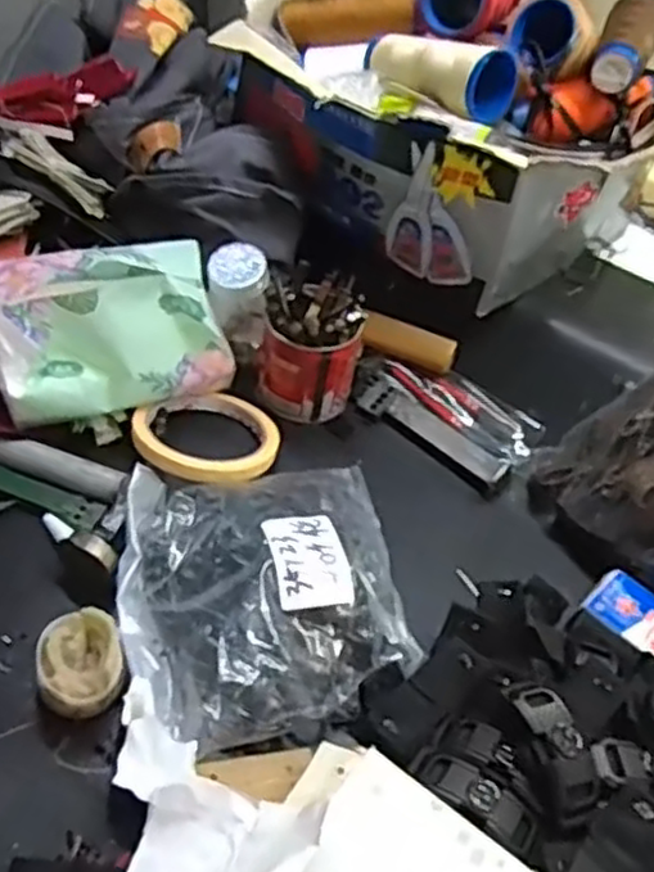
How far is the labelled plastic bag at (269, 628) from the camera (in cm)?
46.2
